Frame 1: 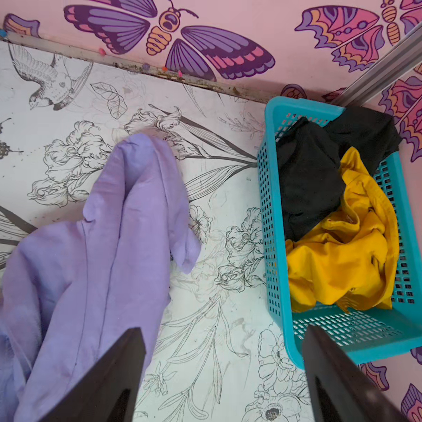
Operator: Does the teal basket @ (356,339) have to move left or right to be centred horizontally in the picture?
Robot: left
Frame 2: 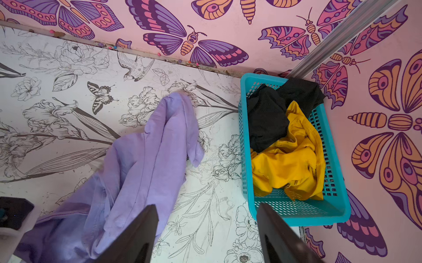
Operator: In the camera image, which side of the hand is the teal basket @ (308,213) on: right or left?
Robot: right
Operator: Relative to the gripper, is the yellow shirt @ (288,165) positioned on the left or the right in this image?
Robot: right
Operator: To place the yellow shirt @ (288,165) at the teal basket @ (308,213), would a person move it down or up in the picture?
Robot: down
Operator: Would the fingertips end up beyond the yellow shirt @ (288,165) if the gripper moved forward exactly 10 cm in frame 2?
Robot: no
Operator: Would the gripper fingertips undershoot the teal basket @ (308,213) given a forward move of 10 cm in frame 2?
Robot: yes
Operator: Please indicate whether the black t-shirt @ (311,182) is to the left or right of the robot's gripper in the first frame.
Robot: right
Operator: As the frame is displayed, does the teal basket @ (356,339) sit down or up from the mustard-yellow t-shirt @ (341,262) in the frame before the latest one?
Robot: down
